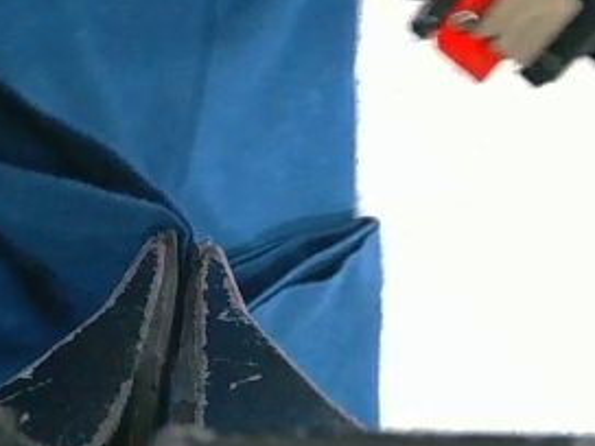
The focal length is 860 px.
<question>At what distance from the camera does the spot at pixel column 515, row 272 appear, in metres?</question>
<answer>0.394 m from the camera.</answer>
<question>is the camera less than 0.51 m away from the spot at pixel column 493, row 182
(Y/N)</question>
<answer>Y</answer>
